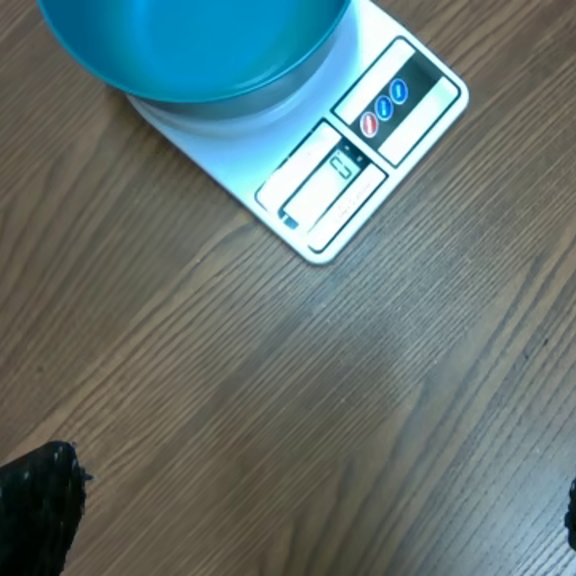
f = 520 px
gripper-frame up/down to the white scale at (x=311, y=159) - up: 2mm
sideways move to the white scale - left: 15mm
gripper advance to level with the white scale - 256mm
